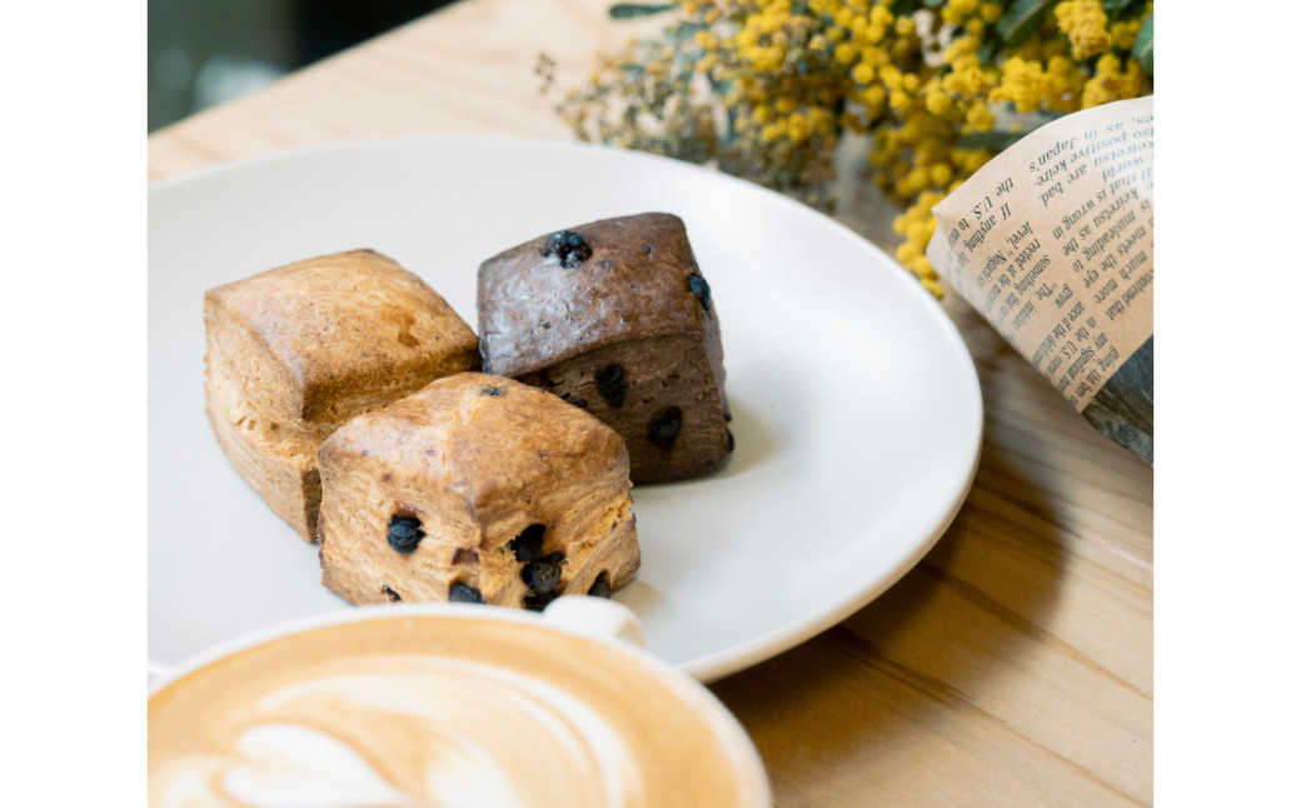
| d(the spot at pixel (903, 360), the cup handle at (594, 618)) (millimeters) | 178 |
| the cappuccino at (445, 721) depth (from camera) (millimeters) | 270 |
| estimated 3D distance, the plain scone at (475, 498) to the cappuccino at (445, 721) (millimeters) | 90 |
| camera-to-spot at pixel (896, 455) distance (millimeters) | 413 |
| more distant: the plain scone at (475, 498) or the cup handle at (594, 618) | plain scone |
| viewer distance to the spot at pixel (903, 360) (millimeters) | 439 |
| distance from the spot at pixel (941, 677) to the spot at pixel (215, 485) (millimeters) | 178 |
